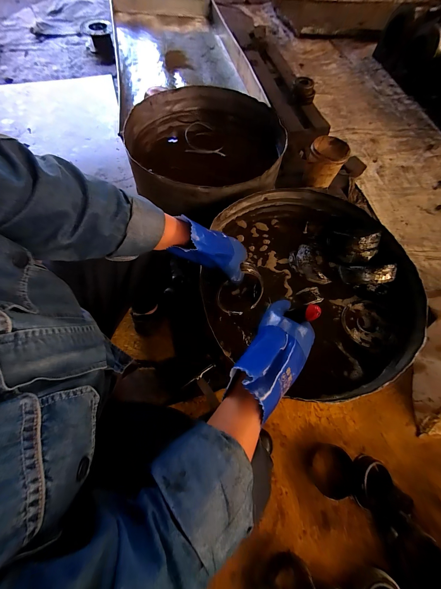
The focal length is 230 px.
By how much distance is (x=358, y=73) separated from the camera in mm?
1231

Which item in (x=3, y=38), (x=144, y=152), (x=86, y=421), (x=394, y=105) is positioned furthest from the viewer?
(x=3, y=38)

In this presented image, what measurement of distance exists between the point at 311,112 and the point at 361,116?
299mm

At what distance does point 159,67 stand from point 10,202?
55.95 inches

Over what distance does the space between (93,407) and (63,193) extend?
0.232 m

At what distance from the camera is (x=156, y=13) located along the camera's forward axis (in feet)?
4.242

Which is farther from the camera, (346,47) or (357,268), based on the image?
(346,47)

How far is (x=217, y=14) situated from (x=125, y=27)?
519mm

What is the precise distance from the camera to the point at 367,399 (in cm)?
73.4

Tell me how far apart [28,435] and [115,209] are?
0.264m

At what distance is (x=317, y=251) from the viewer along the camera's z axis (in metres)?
0.621

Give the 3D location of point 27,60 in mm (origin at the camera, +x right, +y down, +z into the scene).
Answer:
(-1091, -1320, 1301)

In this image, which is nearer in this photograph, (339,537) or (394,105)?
(339,537)

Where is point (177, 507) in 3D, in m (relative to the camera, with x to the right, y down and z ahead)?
(-0.036, 0.180, 0.195)

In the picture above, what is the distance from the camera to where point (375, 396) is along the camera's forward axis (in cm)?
73.8

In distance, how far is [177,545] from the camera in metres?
0.177

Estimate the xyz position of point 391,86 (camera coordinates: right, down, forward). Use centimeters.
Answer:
(88.4, -107.7, 119.4)

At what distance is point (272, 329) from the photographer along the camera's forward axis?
12.39 inches

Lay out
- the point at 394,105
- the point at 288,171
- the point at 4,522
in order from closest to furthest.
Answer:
the point at 4,522 → the point at 288,171 → the point at 394,105

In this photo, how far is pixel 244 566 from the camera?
1.766 feet

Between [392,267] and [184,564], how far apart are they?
61.0 cm

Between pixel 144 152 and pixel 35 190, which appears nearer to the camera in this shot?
pixel 35 190

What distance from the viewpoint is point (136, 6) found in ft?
4.250
